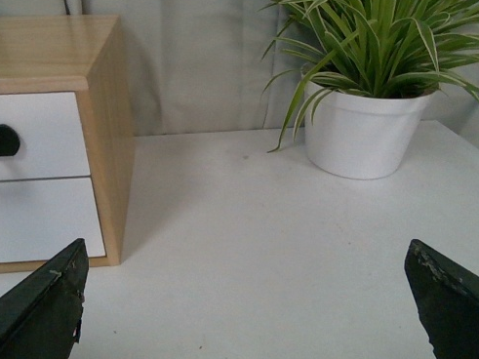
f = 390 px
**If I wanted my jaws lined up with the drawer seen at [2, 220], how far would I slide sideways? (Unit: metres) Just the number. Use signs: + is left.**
0.203

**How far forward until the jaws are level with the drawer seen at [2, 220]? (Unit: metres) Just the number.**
0.212

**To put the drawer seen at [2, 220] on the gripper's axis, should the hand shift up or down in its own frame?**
down

